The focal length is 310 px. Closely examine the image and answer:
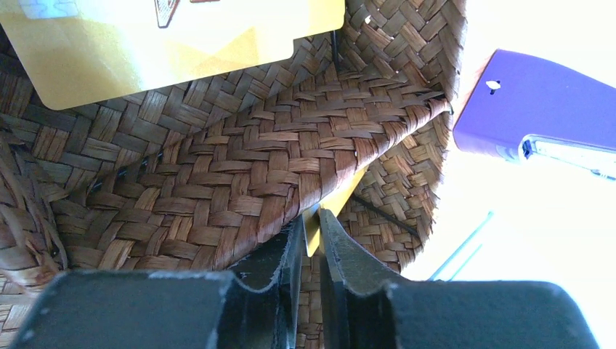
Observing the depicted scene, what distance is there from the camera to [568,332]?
0.030 metres

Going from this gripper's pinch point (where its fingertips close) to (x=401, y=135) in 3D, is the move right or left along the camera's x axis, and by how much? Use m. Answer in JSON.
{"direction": "right", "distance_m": 0.036}

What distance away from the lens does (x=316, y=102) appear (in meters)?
0.155

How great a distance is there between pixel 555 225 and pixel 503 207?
9.0 cm

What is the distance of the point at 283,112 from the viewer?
0.149 m

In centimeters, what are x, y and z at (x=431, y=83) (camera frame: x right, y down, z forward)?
(5.5, -4.4, 14.7)

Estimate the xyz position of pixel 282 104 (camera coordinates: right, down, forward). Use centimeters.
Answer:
(-1.6, -3.6, 15.6)

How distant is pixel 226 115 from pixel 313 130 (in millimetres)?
49

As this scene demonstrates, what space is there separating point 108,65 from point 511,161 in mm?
376

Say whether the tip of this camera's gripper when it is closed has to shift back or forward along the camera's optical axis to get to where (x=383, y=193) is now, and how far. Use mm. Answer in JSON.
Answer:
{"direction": "forward", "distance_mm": 62}

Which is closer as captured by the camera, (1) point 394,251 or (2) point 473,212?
(1) point 394,251

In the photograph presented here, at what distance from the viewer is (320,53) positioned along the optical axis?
0.177 m

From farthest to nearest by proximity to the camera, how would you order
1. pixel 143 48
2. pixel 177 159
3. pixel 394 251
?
pixel 394 251 > pixel 177 159 > pixel 143 48

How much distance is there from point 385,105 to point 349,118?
0.063ft

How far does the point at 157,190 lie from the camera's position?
11.7 cm

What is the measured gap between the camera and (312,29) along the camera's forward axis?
13.3 centimetres

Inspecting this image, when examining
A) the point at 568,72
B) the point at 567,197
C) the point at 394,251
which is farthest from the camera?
the point at 567,197

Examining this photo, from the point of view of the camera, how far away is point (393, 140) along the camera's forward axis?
120 mm

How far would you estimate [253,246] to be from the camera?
0.299 ft

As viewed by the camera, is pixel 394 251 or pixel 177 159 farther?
pixel 394 251

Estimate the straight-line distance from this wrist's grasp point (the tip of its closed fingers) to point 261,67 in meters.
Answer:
0.077

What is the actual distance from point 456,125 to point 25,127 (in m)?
0.350

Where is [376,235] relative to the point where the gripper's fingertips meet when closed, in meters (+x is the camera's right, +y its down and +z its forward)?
(0.042, 0.020, 0.054)

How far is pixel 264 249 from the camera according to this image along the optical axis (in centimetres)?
9.3

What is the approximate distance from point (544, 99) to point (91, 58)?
361 mm

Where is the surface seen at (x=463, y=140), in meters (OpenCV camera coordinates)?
(0.168, -0.041, 0.350)

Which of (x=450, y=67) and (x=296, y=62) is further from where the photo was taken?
(x=296, y=62)
